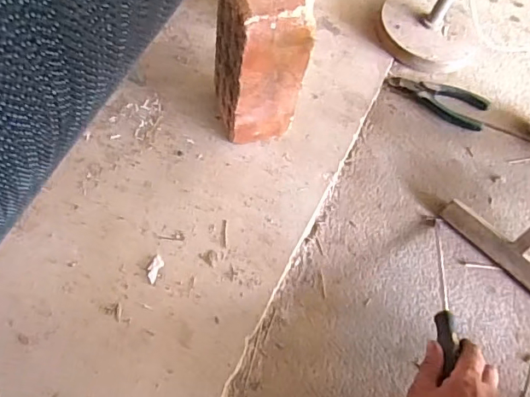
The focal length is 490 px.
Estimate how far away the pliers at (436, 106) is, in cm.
75.8
